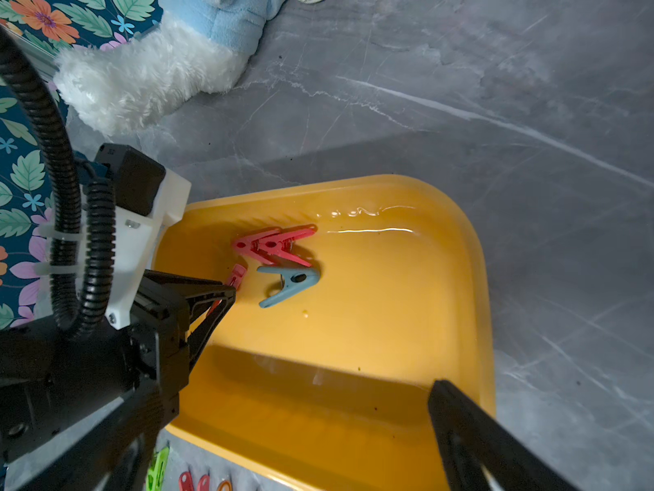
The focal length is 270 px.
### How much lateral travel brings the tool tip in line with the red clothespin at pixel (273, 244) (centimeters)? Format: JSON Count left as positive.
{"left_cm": 1.5}

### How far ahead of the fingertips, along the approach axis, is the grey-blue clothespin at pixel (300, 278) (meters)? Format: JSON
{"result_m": 0.128}

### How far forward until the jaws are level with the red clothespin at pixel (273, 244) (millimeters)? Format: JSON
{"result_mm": 150}

